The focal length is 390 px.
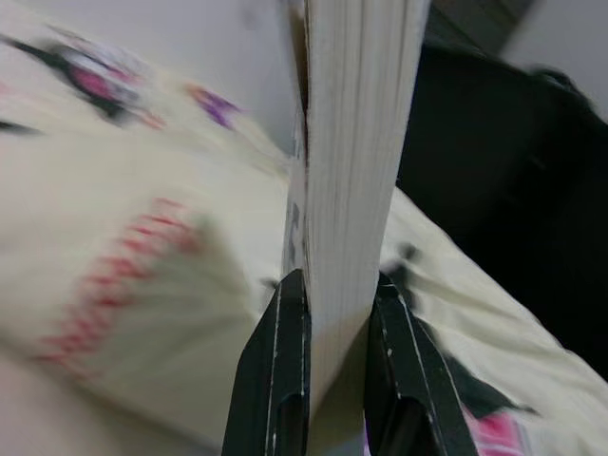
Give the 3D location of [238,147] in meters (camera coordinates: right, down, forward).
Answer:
(-0.141, -0.166, 0.823)

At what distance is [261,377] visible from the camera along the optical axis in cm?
6.7

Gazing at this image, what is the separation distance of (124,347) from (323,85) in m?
0.233

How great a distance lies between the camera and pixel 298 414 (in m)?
0.064

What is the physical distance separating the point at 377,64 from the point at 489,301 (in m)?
0.389

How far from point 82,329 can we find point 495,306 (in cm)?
36.7

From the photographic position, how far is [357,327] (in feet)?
0.262

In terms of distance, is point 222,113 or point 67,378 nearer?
point 67,378

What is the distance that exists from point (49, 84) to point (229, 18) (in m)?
0.405

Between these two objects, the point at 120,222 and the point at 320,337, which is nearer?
the point at 320,337

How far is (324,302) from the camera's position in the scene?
0.076 m

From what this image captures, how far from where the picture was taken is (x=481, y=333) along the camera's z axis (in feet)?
1.236

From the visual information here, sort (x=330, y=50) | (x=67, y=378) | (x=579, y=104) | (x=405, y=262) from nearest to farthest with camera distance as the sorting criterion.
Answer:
(x=330, y=50) < (x=67, y=378) < (x=405, y=262) < (x=579, y=104)

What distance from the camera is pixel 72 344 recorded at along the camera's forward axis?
242mm

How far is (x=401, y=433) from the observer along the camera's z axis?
0.069m

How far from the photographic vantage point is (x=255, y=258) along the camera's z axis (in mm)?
322

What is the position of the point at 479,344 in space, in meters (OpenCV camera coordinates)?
(0.168, 0.115, 0.368)

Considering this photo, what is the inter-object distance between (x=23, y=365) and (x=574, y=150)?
95.9 cm

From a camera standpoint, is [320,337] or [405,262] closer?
[320,337]

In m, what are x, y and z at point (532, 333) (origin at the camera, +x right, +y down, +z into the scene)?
(0.219, 0.104, 0.366)

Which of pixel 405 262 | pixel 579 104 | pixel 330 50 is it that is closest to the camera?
pixel 330 50

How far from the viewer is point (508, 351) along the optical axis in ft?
1.183

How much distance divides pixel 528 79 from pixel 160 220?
85.9 centimetres
